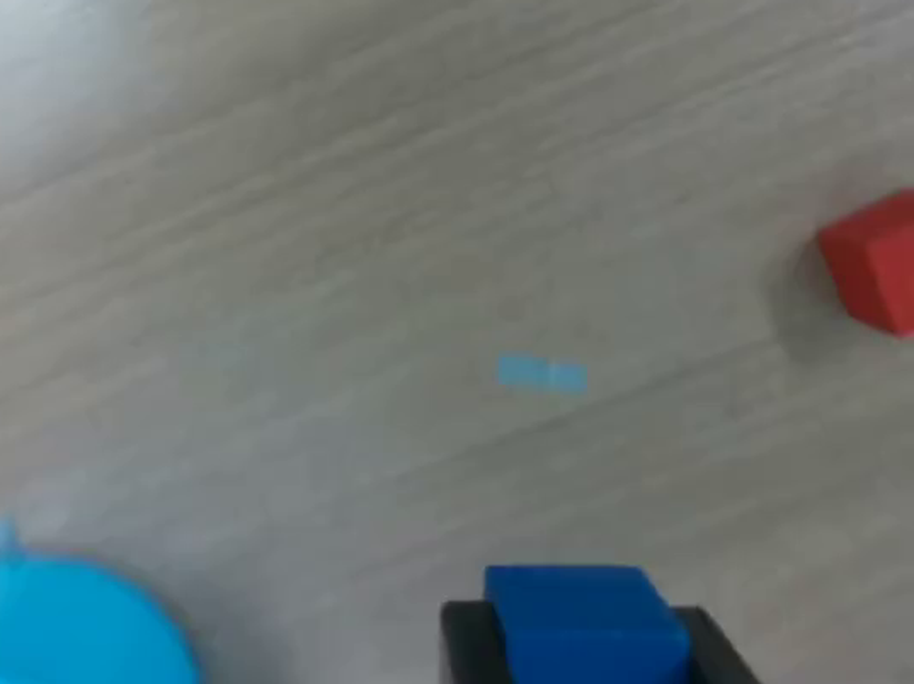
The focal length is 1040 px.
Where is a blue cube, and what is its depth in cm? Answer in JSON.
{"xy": [594, 642], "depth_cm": 13.8}
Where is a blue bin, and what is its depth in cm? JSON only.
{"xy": [16, 633], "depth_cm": 22.9}
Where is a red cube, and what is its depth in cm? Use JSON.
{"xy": [867, 247], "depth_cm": 23.5}
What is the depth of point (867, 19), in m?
0.246
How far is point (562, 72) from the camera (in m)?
0.248
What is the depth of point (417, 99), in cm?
24.8
